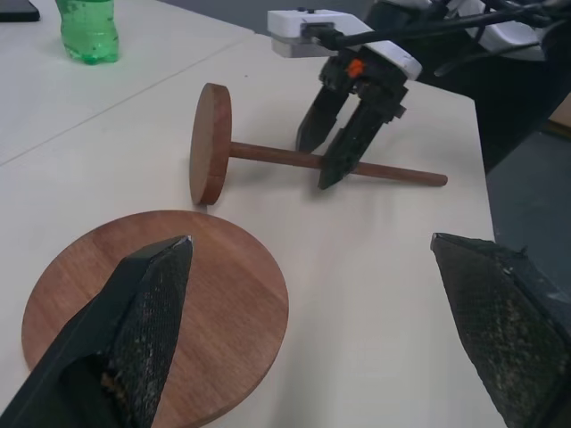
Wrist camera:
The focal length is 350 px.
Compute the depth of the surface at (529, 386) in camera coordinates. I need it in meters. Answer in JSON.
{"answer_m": 0.063}

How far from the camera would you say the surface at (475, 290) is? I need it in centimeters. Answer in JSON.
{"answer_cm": 8.0}

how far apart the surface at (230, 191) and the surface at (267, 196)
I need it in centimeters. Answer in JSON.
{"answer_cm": 3.0}

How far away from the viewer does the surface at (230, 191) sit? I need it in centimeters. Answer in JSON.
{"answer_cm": 29.0}

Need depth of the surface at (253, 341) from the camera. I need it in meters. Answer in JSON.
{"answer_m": 0.188}

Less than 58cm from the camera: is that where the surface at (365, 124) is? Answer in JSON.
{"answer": true}

